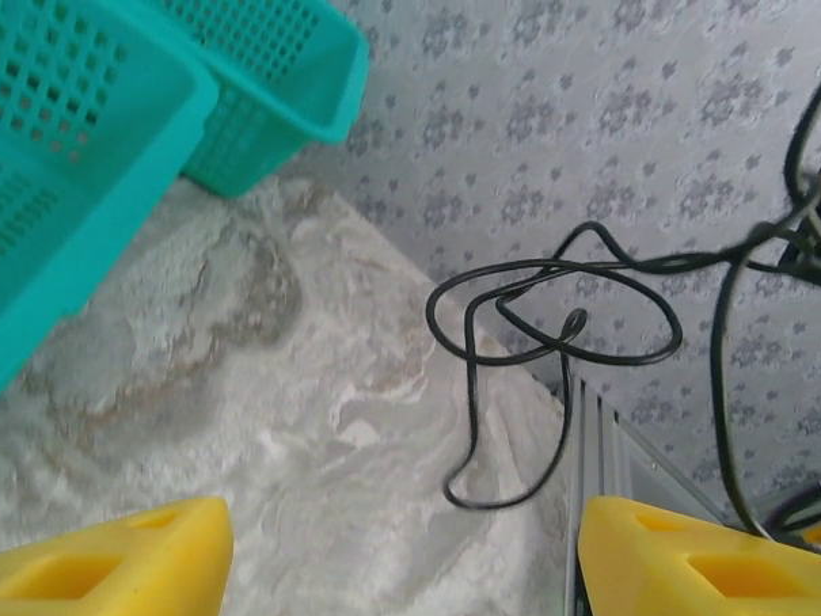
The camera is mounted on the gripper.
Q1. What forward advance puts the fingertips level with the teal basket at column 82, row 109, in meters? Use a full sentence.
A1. The approach-axis offset between the TCP and the teal basket at column 82, row 109 is 0.252m.

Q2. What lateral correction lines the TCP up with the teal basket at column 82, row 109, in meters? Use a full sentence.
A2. Compared with the fingertips, the teal basket at column 82, row 109 sits off to the side by 0.184m left.

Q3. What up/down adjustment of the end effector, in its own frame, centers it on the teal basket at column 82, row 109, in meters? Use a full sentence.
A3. Looking through the wrist camera, the vertical separation between the gripper's forward line and the teal basket at column 82, row 109 is 0.054m up.

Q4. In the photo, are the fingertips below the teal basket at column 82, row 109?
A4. Yes.

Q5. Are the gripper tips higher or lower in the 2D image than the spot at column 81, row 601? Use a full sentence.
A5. The gripper tips are higher in the 2D image.

